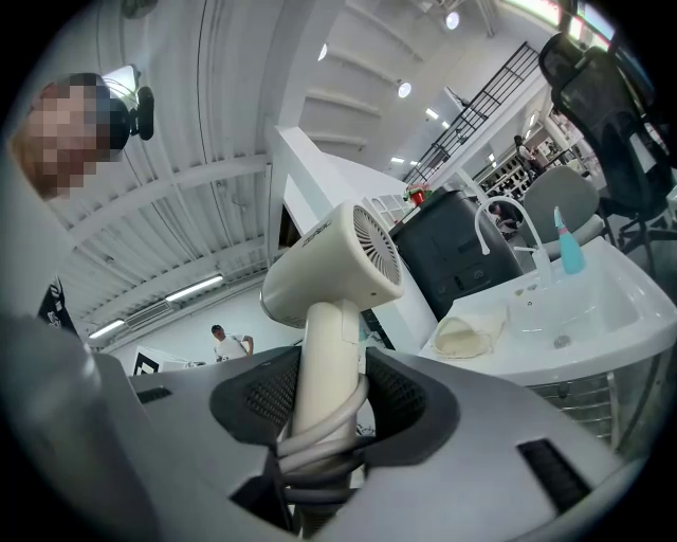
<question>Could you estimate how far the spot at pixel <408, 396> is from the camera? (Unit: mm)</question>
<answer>63</answer>
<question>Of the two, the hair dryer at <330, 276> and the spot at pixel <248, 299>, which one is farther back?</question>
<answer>spot at pixel <248, 299></answer>
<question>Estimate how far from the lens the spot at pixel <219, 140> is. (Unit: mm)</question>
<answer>1117</answer>
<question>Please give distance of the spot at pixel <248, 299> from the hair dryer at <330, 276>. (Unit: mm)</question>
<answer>4642</answer>
